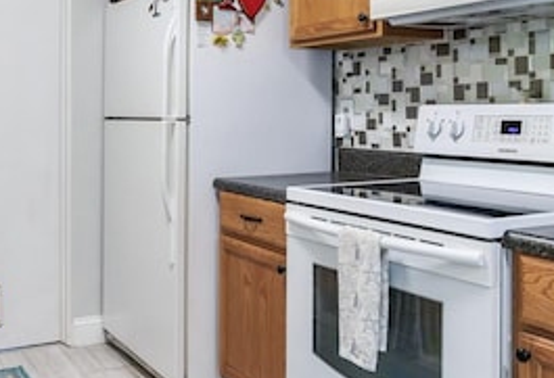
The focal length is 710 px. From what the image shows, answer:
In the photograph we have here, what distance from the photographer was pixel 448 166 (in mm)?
2488

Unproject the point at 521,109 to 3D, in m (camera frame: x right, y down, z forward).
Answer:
(0.71, -0.24, 2.25)

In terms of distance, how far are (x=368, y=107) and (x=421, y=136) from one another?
430 millimetres

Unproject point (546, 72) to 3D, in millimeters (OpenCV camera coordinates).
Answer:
(812, -369, 2329)

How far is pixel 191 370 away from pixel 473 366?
4.42ft

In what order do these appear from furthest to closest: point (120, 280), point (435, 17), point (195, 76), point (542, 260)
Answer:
point (120, 280) > point (195, 76) > point (435, 17) > point (542, 260)

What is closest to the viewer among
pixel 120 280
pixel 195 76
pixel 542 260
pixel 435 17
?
pixel 542 260

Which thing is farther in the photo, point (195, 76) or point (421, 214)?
point (195, 76)

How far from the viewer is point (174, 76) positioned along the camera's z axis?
269 centimetres

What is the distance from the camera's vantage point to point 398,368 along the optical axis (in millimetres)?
1937

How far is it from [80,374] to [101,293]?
0.50 meters

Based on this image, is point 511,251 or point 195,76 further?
point 195,76

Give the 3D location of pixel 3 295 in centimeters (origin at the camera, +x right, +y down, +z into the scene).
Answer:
(-129, 51, 324)

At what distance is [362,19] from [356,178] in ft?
2.14

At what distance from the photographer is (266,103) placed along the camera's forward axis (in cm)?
288

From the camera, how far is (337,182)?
8.60 feet

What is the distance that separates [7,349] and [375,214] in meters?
2.13

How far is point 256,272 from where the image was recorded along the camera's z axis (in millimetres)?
2596

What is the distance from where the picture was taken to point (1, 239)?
321cm

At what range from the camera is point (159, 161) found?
282cm

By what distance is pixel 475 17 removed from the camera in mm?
2291

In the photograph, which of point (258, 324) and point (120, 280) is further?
point (120, 280)

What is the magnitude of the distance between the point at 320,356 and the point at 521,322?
669mm
